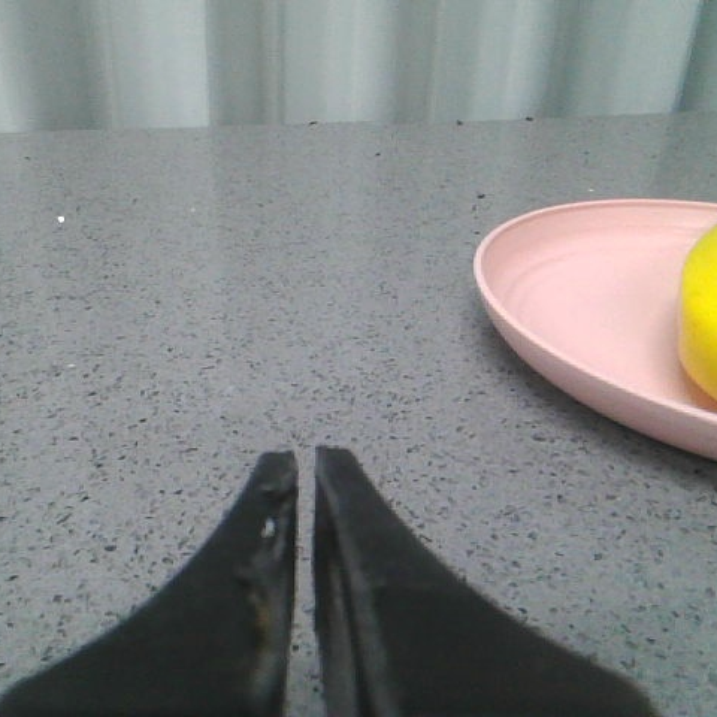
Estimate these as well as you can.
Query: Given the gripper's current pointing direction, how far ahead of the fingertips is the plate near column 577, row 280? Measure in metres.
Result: 0.208
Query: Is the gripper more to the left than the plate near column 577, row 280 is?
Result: Yes.
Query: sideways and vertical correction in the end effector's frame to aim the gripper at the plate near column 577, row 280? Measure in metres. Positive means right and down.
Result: (0.122, 0.021)
